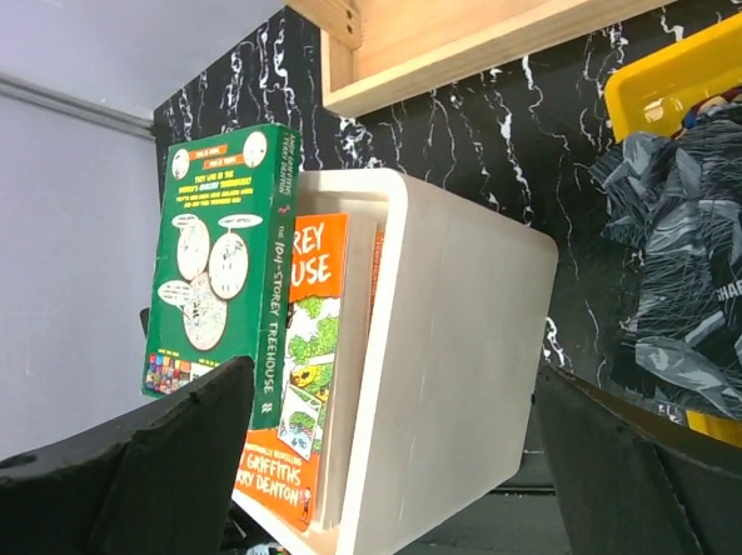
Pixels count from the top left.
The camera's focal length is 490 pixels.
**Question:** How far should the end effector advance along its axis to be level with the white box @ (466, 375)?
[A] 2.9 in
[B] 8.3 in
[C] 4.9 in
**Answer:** C

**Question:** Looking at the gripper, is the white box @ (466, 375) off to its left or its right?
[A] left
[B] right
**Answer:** B

